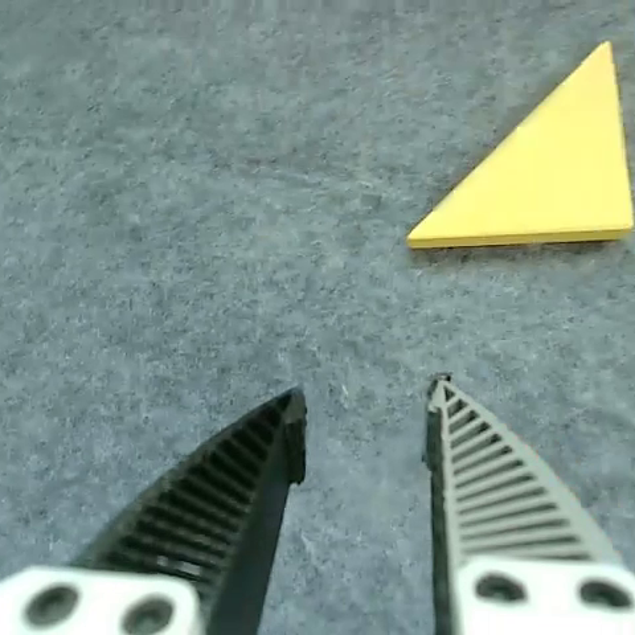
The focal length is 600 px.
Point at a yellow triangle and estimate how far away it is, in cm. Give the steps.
Position in the image: (545, 173)
Opposite edges: (504, 139), (604, 240)
Apparent span = sqrt((604 - 504)^2 + (240 - 139)^2) = 142 px
Real span ≈ 4.5 cm
Distance from the camera = focal length * real span / apparent span = 600 * 4.5 / 142 = 19.0 cm
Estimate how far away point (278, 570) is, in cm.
17.7
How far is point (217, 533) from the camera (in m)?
0.089
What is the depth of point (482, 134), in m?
0.206
